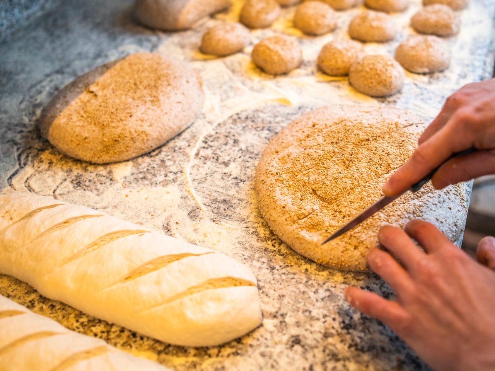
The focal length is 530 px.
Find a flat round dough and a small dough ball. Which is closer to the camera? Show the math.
Flat round dough: at (345, 182), depth ≈ 52.8 cm
Small dough ball: at (424, 54), depth ≈ 69.8 cm
Compare the depths: 52.8 < 69.8
Answer: flat round dough
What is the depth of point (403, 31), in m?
0.80
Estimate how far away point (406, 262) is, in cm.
43.7
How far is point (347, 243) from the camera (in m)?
0.49
